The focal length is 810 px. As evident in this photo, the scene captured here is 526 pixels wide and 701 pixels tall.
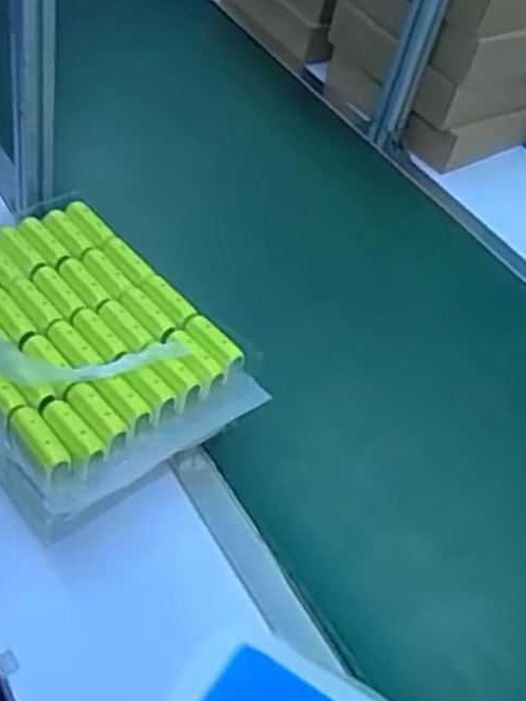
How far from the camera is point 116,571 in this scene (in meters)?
0.826

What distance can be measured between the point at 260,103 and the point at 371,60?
0.276 meters

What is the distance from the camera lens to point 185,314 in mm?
923

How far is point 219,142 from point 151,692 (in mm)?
1179

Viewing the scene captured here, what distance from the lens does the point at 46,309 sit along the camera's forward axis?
89.5cm

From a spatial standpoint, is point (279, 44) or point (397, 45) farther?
point (279, 44)

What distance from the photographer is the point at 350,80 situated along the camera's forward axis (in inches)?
61.51

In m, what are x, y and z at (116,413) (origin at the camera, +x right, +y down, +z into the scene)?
(-0.149, 0.064, 0.815)

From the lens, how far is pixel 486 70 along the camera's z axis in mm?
1342

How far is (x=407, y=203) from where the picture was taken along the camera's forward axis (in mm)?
1495

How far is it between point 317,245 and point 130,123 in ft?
1.609

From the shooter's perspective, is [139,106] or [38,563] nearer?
[38,563]

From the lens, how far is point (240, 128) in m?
1.665

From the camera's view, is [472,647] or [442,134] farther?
[442,134]

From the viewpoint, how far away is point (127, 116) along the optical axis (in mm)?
1704

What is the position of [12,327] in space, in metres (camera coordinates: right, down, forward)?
(-0.275, -0.025, 0.869)

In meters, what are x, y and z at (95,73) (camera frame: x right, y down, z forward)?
(-0.372, -0.615, 1.758)

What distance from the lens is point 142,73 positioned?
1764 millimetres

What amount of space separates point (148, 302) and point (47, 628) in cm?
36.4

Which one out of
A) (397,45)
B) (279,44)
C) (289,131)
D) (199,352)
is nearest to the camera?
(199,352)

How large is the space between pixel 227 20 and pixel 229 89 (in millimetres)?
255

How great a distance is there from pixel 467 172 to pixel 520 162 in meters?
0.099

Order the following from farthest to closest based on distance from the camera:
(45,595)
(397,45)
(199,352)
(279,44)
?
(279,44) > (397,45) > (199,352) > (45,595)
